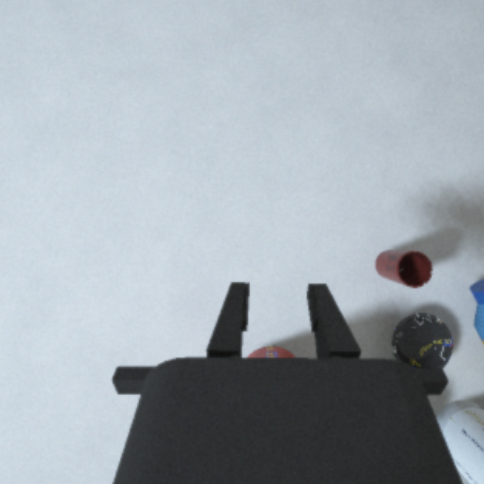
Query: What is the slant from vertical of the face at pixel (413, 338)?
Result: About 90°.
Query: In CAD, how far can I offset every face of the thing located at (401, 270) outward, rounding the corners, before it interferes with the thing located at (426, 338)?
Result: About 3 cm.
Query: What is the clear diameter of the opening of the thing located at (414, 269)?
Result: About 3 cm.
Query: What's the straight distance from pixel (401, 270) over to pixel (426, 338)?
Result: About 7 cm.
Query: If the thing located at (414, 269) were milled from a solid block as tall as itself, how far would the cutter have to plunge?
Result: About 5 cm.
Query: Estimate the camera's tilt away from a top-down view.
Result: About 4°.
